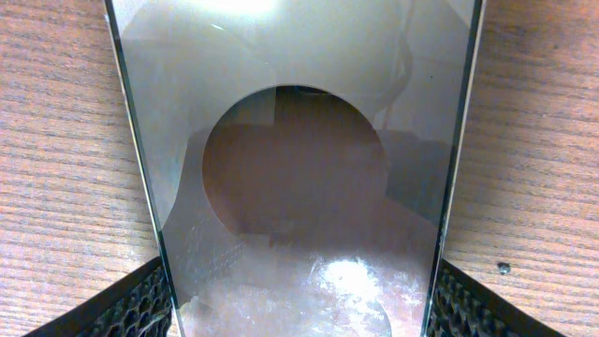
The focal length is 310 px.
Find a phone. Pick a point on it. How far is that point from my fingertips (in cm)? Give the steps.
Where the fingertips would meet: pixel (298, 276), depth ~ 9.5 cm
Phone: pixel (296, 97), depth ~ 7.4 cm
Ahead = object depth - fingertip depth = 7.4 - 9.5 = -2.1 cm
Right of the fingertips ~ 0.0 cm
Down from the fingertips ~ -5.1 cm
Distance = sqrt(ahead**2 + right**2 + down**2) = sqrt((-2.1)**2 + 0.0**2 + (-5.1)**2) = 5.5 cm
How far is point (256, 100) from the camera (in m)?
0.075
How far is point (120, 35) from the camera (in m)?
0.071
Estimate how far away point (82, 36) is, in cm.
7.2
